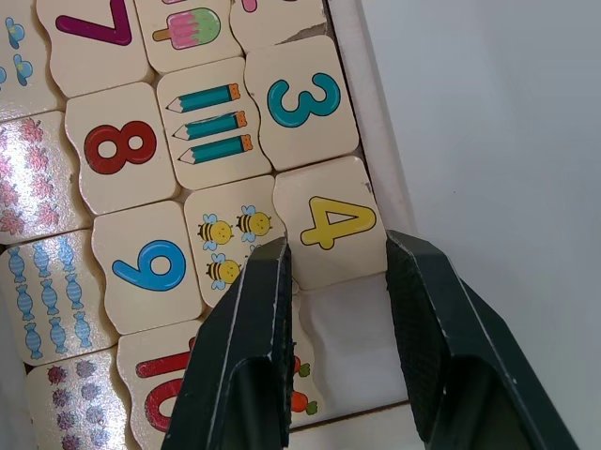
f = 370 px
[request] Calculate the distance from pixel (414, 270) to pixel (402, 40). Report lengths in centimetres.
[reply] It comes to 7.2 cm.
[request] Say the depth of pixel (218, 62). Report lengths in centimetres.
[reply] 10.5 cm.
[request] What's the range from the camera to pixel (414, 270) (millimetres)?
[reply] Around 76 mm.
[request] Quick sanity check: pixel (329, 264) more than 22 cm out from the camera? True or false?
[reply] false
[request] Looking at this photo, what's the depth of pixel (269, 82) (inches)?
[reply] That's 4.1 in.
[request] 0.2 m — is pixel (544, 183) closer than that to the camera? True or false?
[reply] true
